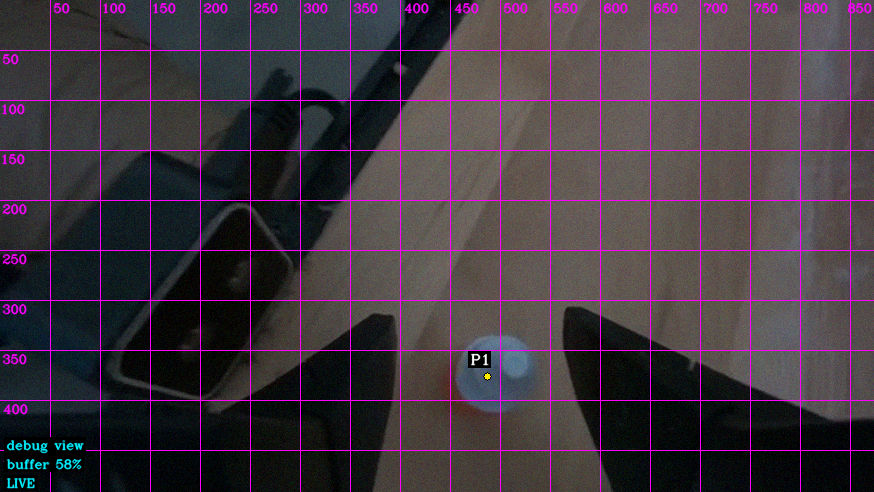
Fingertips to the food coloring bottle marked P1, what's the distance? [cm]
about 1.9 centimeters
